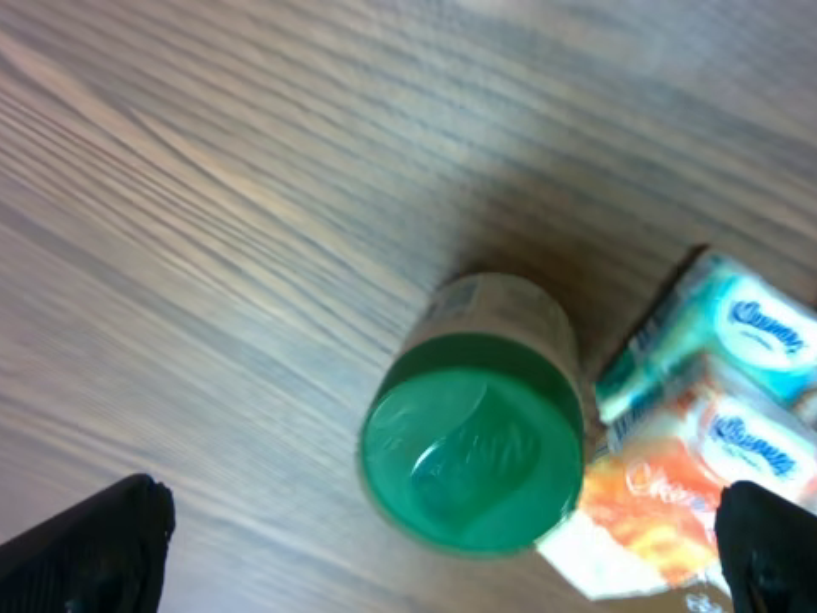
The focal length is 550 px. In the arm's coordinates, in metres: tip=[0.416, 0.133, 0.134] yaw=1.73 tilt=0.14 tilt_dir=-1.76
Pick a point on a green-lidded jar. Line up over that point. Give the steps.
Green-lidded jar: pixel (472, 431)
Spot straight below the gripper: (486, 342)
Gap right in the picture ≈ -0.002 m
Gap up in the picture ≈ -0.021 m
Picture right, in the arm's axes = (cos(yaw), sin(yaw)) = (cos(1.73), sin(1.73)) = (-0.159, 0.987)
Picture up, in the arm's axes = (-sin(yaw), cos(yaw)) = (-0.987, -0.159)
Move = gap right × picture right + gap up × picture up = -0.002 × (-0.159, 0.987) + (-0.021) × (-0.987, -0.159) = (0.021, 0.001) m
New position = tip + move = (0.416, 0.133) + (0.021, 0.001) = (0.437, 0.134) m
Length of the move = √(0.021² + 0.001²) = 0.021 m
Lined up to begin with (within 0.02 m)? 0.021 ≥ 0.02, so no
